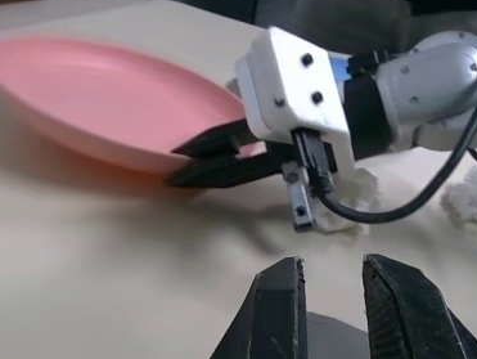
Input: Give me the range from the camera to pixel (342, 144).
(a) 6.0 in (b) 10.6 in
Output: b
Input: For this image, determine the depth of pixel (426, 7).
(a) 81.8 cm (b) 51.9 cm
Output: a
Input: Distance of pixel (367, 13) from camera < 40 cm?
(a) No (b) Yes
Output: a
